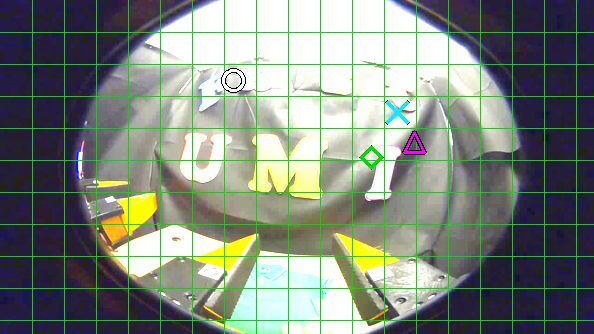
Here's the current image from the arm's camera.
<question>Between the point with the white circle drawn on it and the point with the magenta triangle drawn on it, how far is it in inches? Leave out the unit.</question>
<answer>49.4</answer>
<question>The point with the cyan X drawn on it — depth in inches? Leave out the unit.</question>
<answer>28.3</answer>
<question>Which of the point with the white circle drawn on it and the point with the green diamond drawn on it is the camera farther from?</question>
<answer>point with the white circle drawn on it</answer>
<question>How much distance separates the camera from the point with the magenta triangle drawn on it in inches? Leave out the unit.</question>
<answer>26.0</answer>
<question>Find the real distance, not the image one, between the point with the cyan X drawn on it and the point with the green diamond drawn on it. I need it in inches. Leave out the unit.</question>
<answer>17.6</answer>
